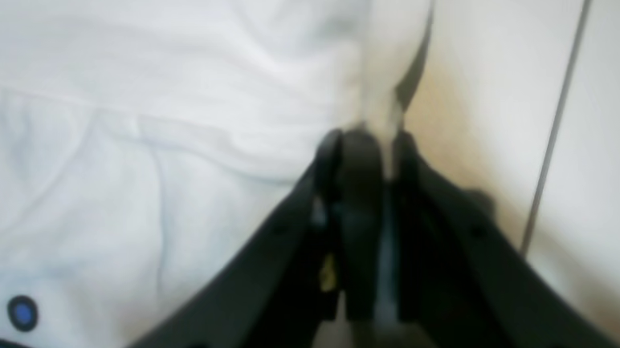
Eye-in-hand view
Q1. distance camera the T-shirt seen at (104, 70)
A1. 0.147 meters.

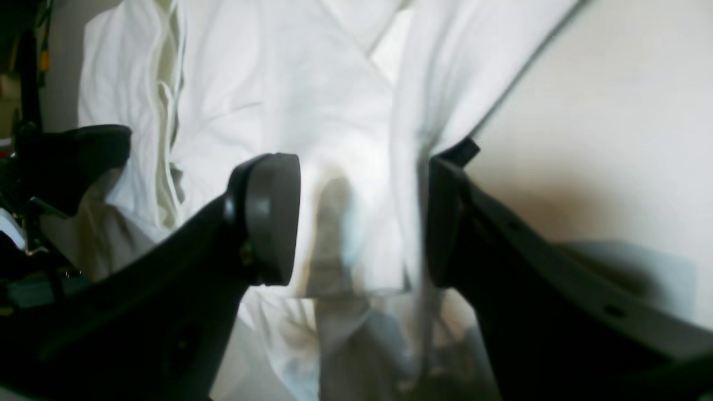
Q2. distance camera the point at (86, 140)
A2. 0.282 meters.

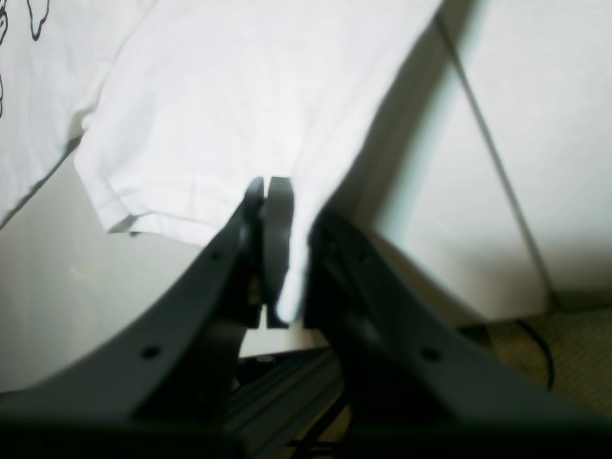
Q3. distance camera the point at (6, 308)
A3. 0.324 meters.

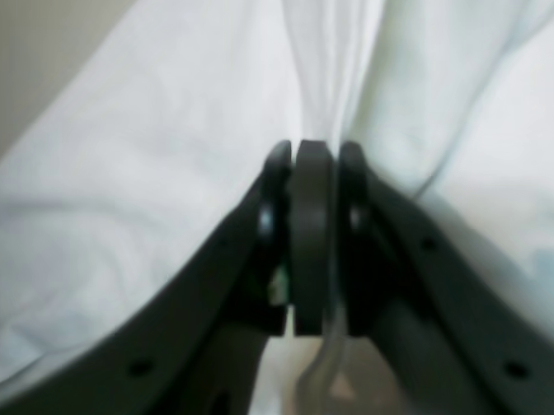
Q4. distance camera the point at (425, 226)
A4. 0.086 meters.

